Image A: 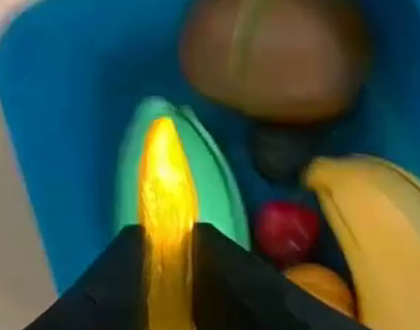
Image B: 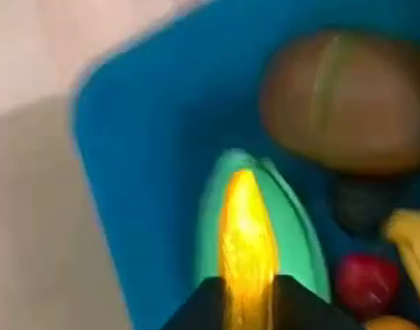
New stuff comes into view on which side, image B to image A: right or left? right
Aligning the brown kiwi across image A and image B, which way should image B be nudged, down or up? up
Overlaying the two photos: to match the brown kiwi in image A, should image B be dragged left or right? left
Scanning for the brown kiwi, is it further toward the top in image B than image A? no
